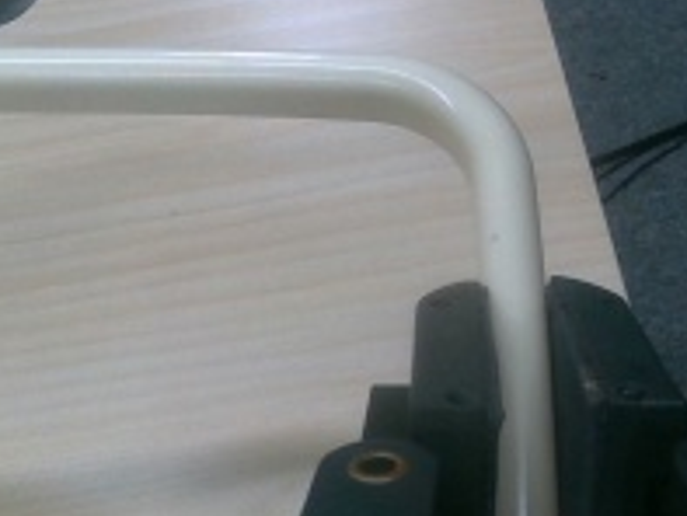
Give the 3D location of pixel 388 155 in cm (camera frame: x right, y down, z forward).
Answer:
(1.8, -3.9, 29.3)

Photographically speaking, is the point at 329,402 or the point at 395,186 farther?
the point at 395,186

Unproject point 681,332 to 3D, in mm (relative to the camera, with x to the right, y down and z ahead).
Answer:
(405, 90, 862)

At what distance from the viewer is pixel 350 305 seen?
264mm

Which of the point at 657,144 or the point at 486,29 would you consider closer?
the point at 486,29

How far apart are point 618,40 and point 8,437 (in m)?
1.059

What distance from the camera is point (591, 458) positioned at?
0.237ft

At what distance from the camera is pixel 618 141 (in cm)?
101.3

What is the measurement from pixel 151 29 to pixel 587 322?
1.025ft

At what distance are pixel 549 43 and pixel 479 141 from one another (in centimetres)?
21.4

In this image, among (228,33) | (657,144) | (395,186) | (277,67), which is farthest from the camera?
(657,144)

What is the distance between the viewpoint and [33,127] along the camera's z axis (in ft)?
1.113

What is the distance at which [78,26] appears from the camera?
0.367 m

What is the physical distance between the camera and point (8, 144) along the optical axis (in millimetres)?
337

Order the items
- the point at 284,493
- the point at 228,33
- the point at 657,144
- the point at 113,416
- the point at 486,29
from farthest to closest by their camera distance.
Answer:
the point at 657,144
the point at 228,33
the point at 486,29
the point at 113,416
the point at 284,493

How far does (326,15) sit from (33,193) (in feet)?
0.465

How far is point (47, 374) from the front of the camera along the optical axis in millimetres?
276

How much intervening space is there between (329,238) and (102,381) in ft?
0.301

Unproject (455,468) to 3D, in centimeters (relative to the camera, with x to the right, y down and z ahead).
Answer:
(1.1, 2.1, 7.4)

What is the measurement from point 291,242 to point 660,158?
845 mm

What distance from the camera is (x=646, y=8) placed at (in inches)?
44.11

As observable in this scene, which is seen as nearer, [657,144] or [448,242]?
[448,242]

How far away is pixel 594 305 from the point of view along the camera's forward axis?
92 mm
